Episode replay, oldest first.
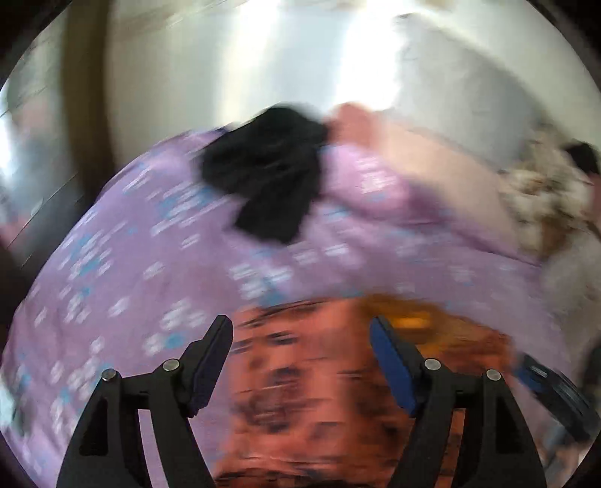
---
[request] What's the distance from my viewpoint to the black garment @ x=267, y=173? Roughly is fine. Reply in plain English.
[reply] The distance between the camera and the black garment @ x=267, y=173 comes out to 395 millimeters.
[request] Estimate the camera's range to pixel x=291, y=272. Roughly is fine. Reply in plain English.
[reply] The camera is separated from pixel x=291, y=272 by 342 millimeters.
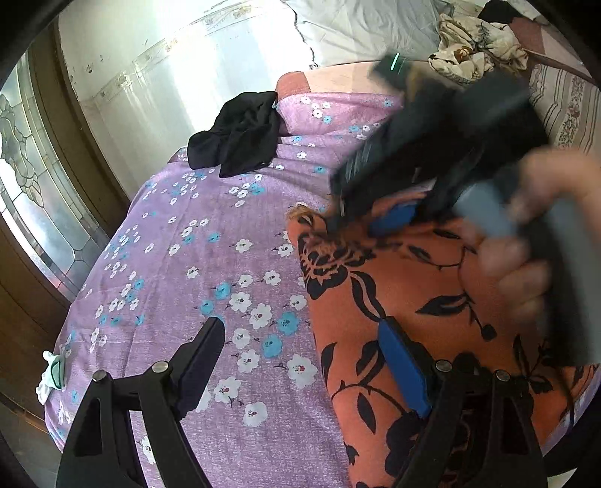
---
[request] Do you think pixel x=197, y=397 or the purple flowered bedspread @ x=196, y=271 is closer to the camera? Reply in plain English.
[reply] Of pixel x=197, y=397 and the purple flowered bedspread @ x=196, y=271, the shallower in depth is pixel x=197, y=397.
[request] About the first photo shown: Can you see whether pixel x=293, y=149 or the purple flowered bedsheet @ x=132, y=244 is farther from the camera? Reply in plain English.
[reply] Comparing how far pixel x=293, y=149 and the purple flowered bedsheet @ x=132, y=244 are from the camera, the farther is pixel x=293, y=149.
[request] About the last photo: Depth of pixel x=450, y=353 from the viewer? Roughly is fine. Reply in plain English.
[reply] Seen from the camera, pixel x=450, y=353 lies at a depth of 90 millimeters.
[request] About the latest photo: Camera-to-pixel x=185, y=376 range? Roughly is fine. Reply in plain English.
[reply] Pixel x=185, y=376 appears at a camera distance of 66 millimeters.
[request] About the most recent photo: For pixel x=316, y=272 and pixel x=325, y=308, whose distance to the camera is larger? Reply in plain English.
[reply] Out of pixel x=316, y=272 and pixel x=325, y=308, the one further from the camera is pixel x=316, y=272.
